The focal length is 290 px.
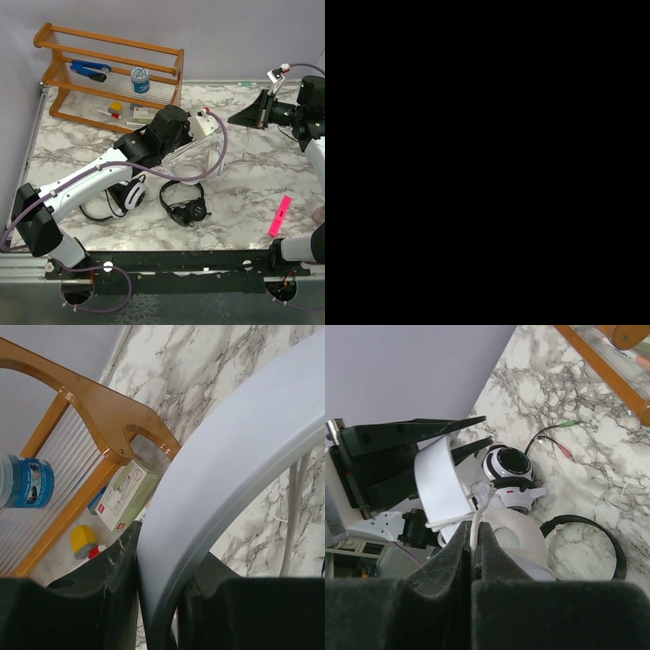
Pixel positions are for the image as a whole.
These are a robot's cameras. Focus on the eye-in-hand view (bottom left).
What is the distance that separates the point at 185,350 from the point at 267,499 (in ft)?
0.870

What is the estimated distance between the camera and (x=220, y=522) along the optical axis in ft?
0.229

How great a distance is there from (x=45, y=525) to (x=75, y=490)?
76mm

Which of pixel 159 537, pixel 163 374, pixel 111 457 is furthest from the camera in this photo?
pixel 163 374

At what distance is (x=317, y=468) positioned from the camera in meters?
0.329

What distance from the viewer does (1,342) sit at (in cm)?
28.6

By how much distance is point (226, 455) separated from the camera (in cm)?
7.1

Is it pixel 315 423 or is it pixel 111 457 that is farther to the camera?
pixel 111 457

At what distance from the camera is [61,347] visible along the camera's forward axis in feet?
1.663

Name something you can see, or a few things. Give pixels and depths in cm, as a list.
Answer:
- white headphones (237,460): 6.9 cm

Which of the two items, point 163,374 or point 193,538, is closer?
point 193,538

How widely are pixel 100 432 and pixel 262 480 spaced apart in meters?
0.255

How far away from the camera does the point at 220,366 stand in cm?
41.8

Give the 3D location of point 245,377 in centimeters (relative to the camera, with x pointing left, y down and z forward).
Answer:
(-11.3, -14.9, 39.3)

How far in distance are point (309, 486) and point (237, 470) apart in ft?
1.006

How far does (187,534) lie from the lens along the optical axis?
73 millimetres

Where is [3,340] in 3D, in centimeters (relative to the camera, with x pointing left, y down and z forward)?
(15.5, -14.4, 29.3)

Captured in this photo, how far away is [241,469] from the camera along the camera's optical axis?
0.222 feet
